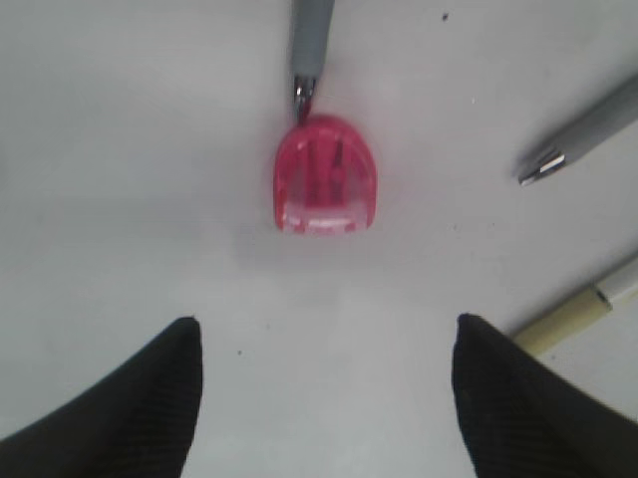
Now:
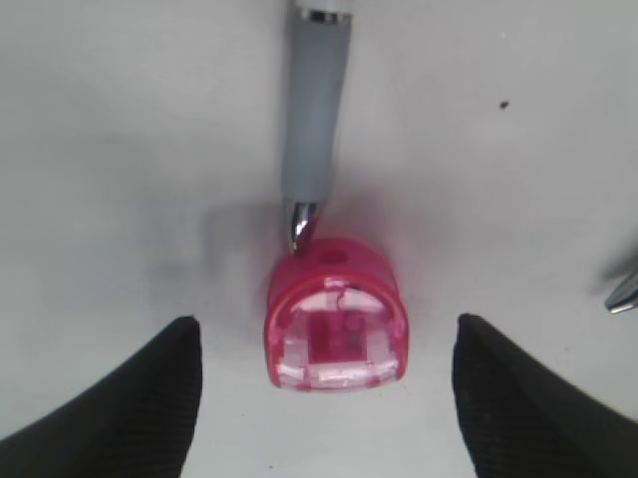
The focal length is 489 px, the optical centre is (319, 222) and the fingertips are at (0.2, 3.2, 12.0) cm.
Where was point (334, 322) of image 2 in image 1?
[323, 175]
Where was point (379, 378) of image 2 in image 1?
[354, 225]
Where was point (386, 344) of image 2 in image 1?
[361, 196]
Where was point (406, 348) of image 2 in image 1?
[374, 201]
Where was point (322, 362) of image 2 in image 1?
[313, 210]
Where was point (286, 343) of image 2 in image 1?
[288, 188]
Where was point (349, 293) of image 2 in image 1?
[335, 149]
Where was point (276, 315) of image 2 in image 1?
[282, 165]
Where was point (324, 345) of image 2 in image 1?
[315, 194]
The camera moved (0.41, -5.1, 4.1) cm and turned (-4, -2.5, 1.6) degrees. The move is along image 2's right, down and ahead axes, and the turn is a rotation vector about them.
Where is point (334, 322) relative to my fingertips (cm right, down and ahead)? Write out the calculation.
Same point in image 1: (323, 175)
Lens distortion: small
With the camera's turn undone = (323, 175) rotated by (4, 2.5, -1.6) degrees = (343, 140)
Shift in y = 140 - 322 = -182 px
Pixels from centre = 140 - 222 = -82 px
Depth = (focal length * move down - pixels from centre * move ahead) / shift = (489 * (-5.1) - (-82) * 4.1) / (-182) = (-2493.9 - (-336.2)) / (-182) = -2157.7 / (-182) = 11.9 cm
Right of the camera = (x - centre x) * depth / focal length = (334 - 319) * 11.9 / 489 = 0.4 cm
Down from the camera = (y - centre y) * depth / focal length = (322 - 222) * 11.9 / 489 = 2.4 cm
From the fingertips = (right, down, depth) - fingertips = (0.4, 2.4, 11.9) - (0.2, 3.2, 12.0) = (0.2, -0.8, -0.1) cm
Would the fingertips close on that exact spot? yes
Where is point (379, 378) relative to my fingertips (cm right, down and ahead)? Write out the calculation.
Same point in image 1: (354, 225)
Lens distortion: small
With the camera's turn undone = (354, 225) rotated by (4, 2.5, -1.6) degrees = (375, 189)
Shift in y = 189 - 378 = -189 px
Pixels from centre = 189 - 222 = -33 px
Depth = (focal length * move down - pixels from centre * move ahead) / shift = (489 * (-5.1) - (-33) * 4.1) / (-189) = (-2493.9 - (-135.3)) / (-189) = -2358.6 / (-189) = 12.5 cm
Right of the camera = (x - centre x) * depth / focal length = (379 - 319) * 12.5 / 489 = 1.5 cm
Down from the camera = (y - centre y) * depth / focal length = (378 - 222) * 12.5 / 489 = 4.0 cm
From the fingertips = (right, down, depth) - fingertips = (1.5, 4.0, 12.5) - (0.2, 3.2, 12.0) = (1.3, 0.8, 0.5) cm
Would the fingertips close on that exact spot? yes
